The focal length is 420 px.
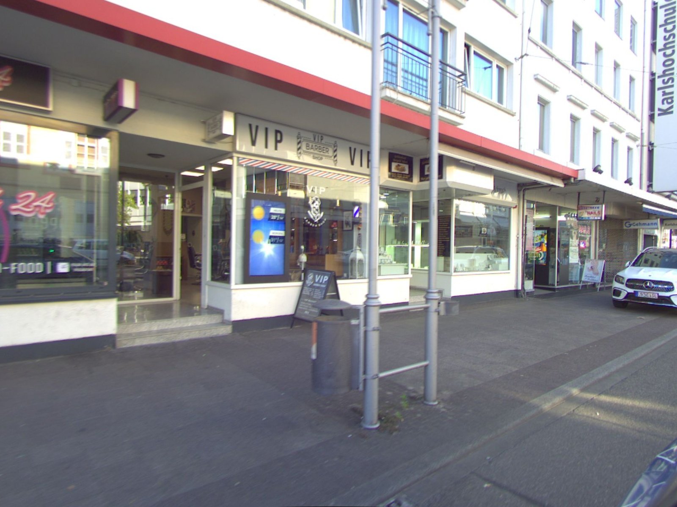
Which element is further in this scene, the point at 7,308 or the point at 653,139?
the point at 653,139

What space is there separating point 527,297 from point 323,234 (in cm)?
701

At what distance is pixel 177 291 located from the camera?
9.37m

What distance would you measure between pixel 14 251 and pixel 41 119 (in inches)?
60.3

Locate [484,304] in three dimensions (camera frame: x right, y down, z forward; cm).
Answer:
(371, 124, 1074)

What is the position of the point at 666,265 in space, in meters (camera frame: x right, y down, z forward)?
(8.96, 0.30, 11.60)

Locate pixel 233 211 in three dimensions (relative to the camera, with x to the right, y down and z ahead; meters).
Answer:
(-1.64, -0.64, 6.50)

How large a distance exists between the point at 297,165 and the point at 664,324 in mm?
8294

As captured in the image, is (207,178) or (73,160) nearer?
(73,160)

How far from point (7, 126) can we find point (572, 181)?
1247 cm

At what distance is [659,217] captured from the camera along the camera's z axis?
20629mm

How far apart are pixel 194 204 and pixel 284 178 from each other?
4587 millimetres

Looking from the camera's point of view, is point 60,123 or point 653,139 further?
point 653,139

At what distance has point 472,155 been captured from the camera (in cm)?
842

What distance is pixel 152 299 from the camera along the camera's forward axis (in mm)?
7984

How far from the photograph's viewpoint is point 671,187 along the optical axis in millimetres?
21562

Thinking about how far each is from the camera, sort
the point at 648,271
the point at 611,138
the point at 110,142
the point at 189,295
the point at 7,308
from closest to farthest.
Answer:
the point at 7,308
the point at 110,142
the point at 189,295
the point at 648,271
the point at 611,138

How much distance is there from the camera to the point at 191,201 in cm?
1397

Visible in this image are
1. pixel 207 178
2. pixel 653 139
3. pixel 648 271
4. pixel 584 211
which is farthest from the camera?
pixel 653 139

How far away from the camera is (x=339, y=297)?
8.09 metres

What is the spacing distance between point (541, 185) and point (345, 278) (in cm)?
765

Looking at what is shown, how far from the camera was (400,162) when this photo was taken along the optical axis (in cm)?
880

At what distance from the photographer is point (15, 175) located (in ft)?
15.8
